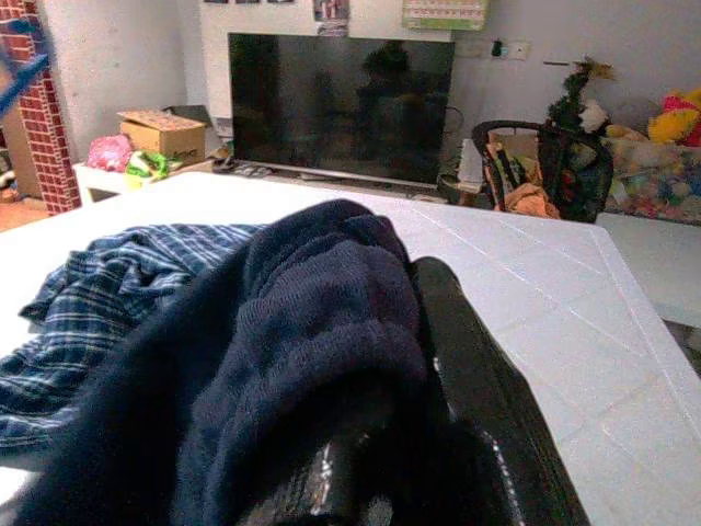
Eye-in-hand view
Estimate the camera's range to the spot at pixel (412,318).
70 millimeters.
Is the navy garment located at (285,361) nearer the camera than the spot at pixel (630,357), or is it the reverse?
The navy garment located at (285,361).
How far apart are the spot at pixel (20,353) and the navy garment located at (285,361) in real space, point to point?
302 millimeters.
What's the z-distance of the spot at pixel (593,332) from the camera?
421 millimeters.
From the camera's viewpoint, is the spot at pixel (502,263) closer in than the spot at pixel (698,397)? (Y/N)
N.
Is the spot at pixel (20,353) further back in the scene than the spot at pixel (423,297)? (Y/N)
Y.
